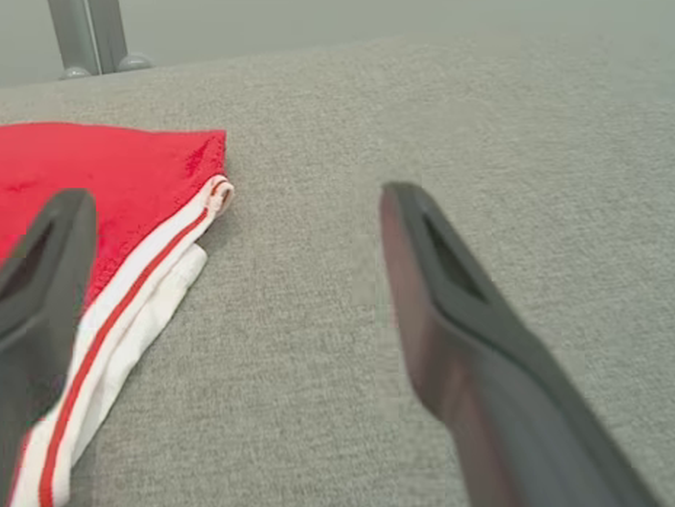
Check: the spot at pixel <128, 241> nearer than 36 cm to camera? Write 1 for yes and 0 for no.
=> 1
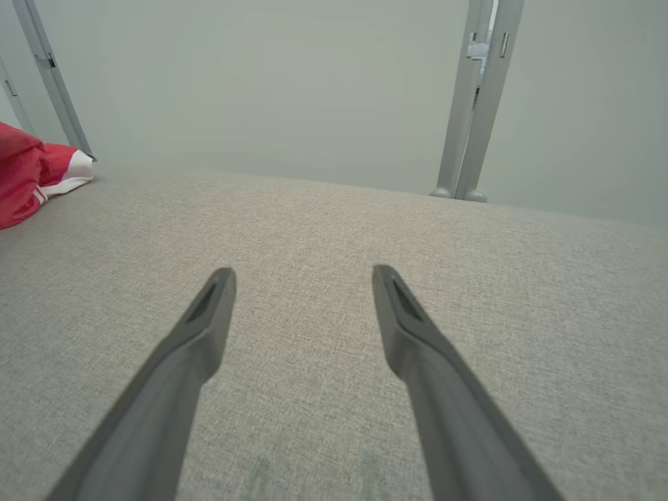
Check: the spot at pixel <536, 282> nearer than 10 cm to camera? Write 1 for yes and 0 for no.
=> 0
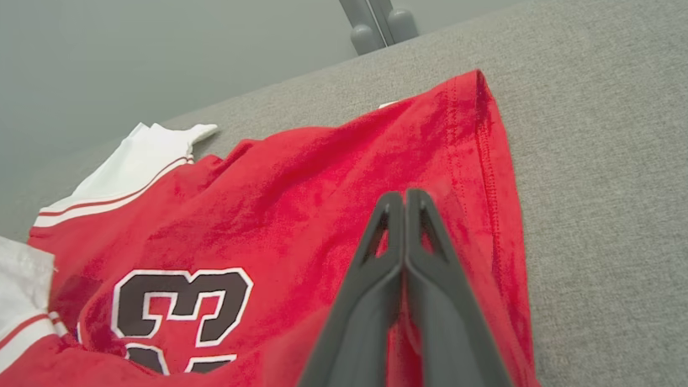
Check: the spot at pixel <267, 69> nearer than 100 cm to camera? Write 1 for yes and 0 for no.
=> 1
